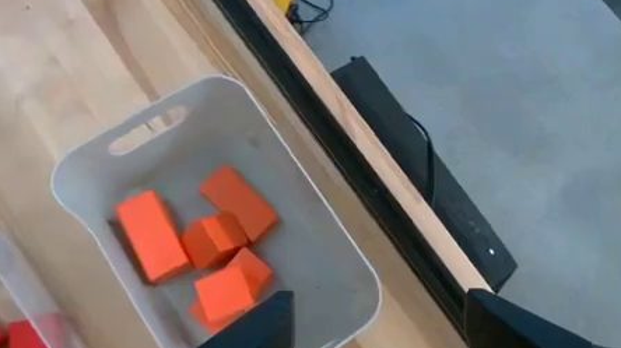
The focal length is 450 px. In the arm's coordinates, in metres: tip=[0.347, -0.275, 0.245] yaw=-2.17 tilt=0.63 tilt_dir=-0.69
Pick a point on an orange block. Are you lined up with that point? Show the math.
Orange block: pixel (227, 189)
Spot straight below the gripper: (340, 336)
Error right in the picture ≈ -0.086 m
Error up in the picture ≈ 0.111 m
Picture right, in the arm's axes = (cos(yaw), sin(yaw)) = (cos(-2.17), sin(-2.17)) = (-0.564, -0.826)
Picture up, in the arm's axes = (-sin(yaw), cos(yaw)) = (0.826, -0.564)
Move = error right · picture right + error up · picture up = -0.086 · (-0.564, -0.826) + 0.111 · (0.826, -0.564) = (0.140, 0.008) m
Goal = tip + move = (0.347, -0.275) + (0.140, 0.008) = (0.487, -0.267) m
Length of the move = √(0.140² + 0.008²) = 0.140 m
Lined up (within 0.02 m)? 0.140 ≥ 0.02, so no
